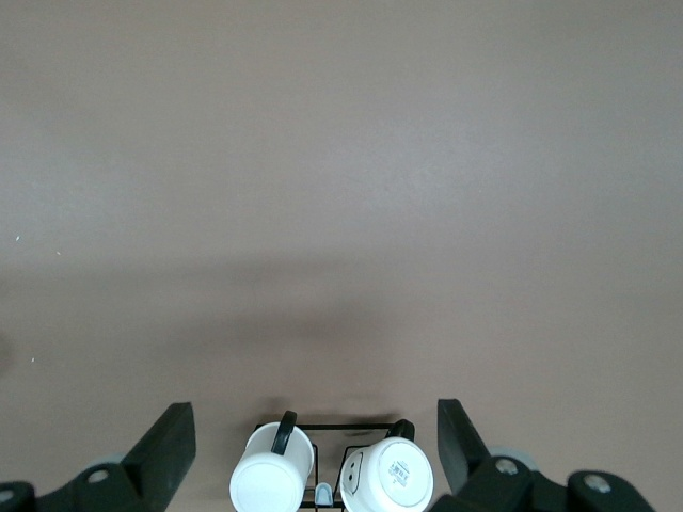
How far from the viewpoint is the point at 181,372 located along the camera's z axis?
2.050ft

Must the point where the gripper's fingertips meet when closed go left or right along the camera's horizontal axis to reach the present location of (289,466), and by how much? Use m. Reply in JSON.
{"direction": "left", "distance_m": 0.053}

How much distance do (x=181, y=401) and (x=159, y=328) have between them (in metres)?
0.119

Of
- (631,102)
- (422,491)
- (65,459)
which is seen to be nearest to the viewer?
(422,491)

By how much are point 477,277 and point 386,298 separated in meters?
0.133

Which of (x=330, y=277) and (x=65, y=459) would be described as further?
(x=65, y=459)

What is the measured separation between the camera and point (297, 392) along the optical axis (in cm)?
62.3

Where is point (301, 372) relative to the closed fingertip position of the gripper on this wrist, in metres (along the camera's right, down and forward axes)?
(-0.053, 0.113, 0.456)

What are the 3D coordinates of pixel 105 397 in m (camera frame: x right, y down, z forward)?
(-0.370, 0.217, 0.634)

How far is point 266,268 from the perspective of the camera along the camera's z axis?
60.1cm

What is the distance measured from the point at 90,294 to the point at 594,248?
2.431 feet

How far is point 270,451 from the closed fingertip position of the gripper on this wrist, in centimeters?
37.8

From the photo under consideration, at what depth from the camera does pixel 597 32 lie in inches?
21.49

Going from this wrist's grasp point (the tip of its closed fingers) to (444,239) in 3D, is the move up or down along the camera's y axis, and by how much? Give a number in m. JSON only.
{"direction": "up", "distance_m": 0.086}

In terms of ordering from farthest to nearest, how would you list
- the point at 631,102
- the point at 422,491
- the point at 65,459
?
the point at 65,459 → the point at 631,102 → the point at 422,491

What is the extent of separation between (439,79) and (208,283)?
0.434m

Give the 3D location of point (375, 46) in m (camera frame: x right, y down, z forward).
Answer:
(0.042, -0.287, 0.557)

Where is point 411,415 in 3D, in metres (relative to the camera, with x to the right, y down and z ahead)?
(0.101, 0.239, 0.622)

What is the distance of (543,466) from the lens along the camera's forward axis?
625 millimetres

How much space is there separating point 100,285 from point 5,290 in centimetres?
14.7

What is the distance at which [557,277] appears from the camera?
23.19 inches

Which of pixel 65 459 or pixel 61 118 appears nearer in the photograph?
pixel 61 118

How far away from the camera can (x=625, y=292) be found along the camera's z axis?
0.588m

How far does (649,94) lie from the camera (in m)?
0.553

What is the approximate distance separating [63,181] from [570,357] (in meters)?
0.784

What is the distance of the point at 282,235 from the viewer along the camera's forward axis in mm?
594
